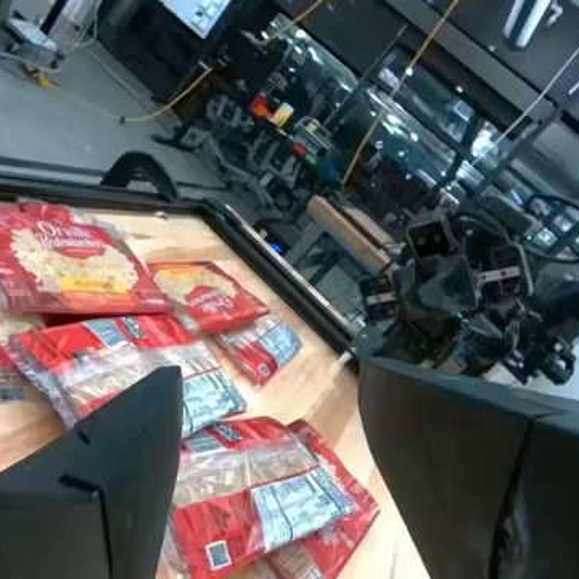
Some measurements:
Q: Q: lateral offset of the red popcorn bag at 217,307 from the end effector's fingertips.
A: 1.4 cm left
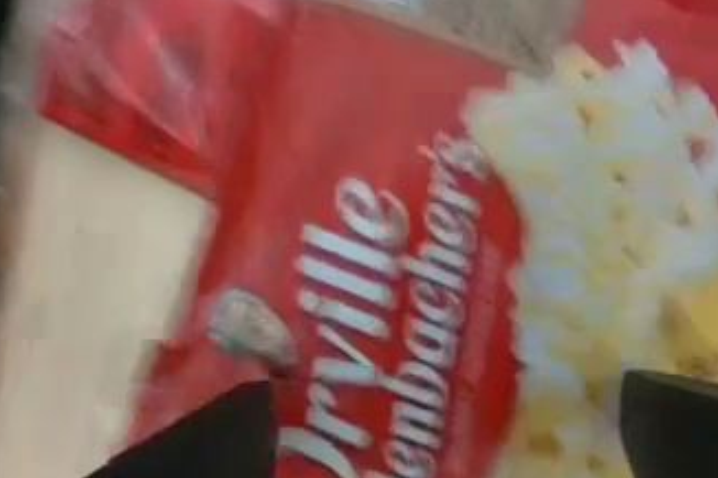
Q: Q: lateral offset of the red popcorn bag at 582,155 from the end effector's fingertips.
A: 2.0 cm right
